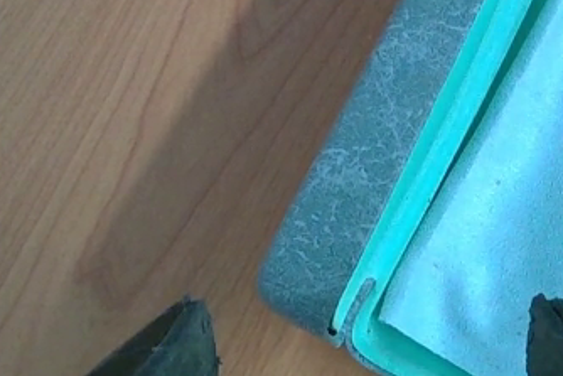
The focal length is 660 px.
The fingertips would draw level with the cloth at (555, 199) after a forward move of 3.9 in.
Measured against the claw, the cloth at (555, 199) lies right.
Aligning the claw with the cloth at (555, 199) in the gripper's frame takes 2.2 in to the right and 1.6 in down.
